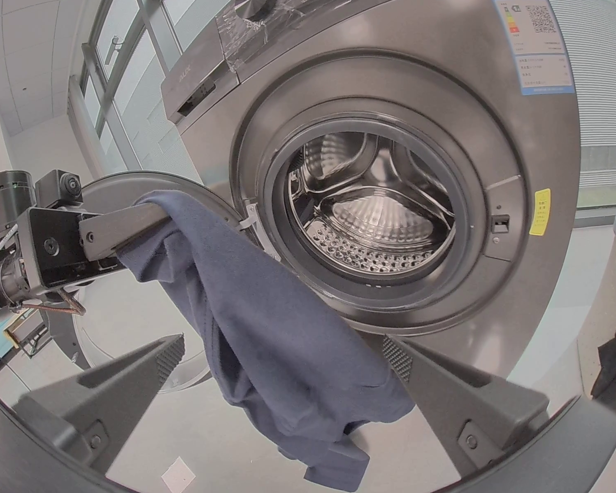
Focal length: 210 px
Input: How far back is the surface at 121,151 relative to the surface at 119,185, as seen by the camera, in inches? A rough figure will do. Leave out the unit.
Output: 61
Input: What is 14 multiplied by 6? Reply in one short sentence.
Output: 14 multiplied by 6 is 84.
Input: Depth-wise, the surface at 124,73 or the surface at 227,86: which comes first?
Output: surface at 227,86
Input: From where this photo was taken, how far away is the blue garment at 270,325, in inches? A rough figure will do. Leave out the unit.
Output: 5
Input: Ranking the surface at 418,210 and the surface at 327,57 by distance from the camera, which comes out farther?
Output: surface at 418,210
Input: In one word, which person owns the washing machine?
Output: Unknown
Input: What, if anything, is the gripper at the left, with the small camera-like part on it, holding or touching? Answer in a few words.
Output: A dark blue piece of fabric
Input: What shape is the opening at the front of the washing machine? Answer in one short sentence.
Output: The opening is round.
